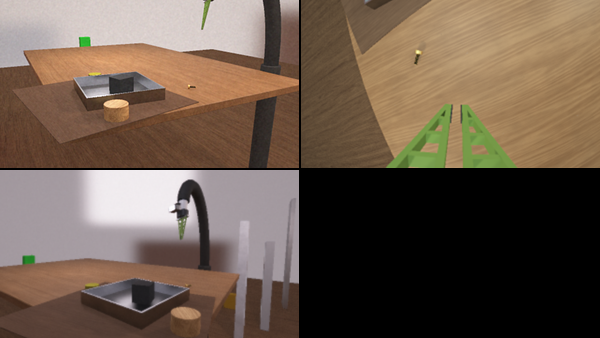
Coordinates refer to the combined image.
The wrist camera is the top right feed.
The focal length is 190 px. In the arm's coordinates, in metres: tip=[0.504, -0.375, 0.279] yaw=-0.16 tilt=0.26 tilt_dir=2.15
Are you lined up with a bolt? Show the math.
Bolt: at (417, 55)
Where the gripper would land: (477, 88)
Gap right in the image ≈ -0.114 m
Gap up in the image ≈ 0.055 m
Image right, in the arm's axes = (cos(yaw), sin(yaw)) = (cos(-0.16), sin(-0.16)) = (0.987, -0.159)
Image up, in the arm's axes = (-sin(yaw), cos(yaw)) = (0.159, 0.987)
Move = gap right · image right + gap up · image up = -0.114 · (0.987, -0.159) + 0.055 · (0.159, 0.987) = (-0.104, 0.072) m
New position = tip + move = (0.504, -0.375) + (-0.104, 0.072) = (0.400, -0.303) m
Distance to move = √((-0.104)² + 0.072²) = 0.126 m
Lined up (within 0.02 m)? 0.126 ≥ 0.02, so no
